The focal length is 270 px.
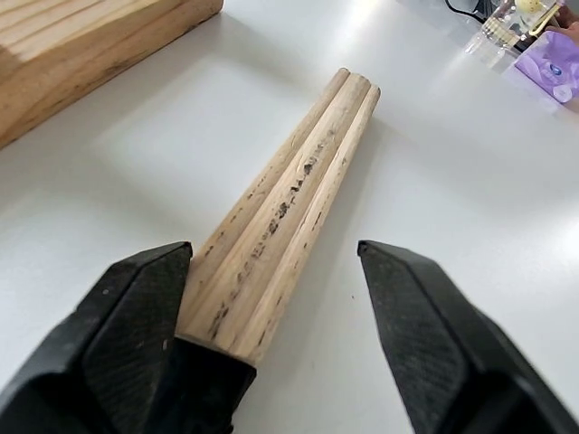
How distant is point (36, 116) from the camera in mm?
116

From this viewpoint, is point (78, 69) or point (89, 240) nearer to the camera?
point (89, 240)

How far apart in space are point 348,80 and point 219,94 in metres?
0.090

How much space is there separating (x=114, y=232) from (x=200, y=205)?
0.116 ft

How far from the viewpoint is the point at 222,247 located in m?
0.102

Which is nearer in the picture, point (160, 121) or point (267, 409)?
point (267, 409)

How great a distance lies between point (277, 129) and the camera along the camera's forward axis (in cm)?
17.2

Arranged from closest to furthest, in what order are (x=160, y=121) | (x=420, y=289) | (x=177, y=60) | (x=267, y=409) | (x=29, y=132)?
(x=420, y=289), (x=267, y=409), (x=29, y=132), (x=160, y=121), (x=177, y=60)

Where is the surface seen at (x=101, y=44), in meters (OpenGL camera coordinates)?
(-0.086, 0.090, -0.131)

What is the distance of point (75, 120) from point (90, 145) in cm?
1.6

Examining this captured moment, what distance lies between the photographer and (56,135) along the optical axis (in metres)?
0.119

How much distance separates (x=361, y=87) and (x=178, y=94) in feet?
0.396

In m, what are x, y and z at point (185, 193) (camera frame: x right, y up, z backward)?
(-0.044, 0.018, -0.125)

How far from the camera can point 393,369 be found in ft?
0.253

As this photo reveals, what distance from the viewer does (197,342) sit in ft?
0.275

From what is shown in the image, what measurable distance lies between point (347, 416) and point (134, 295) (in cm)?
8.6

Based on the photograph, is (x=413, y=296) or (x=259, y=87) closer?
(x=413, y=296)

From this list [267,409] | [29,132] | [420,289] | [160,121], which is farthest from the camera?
[160,121]

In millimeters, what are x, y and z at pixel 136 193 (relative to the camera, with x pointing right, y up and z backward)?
(-62, 16, -117)

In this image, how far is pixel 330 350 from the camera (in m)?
0.110

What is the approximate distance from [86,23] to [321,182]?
0.131m

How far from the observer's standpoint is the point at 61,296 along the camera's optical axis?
0.089 metres

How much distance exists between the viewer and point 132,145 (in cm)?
13.0
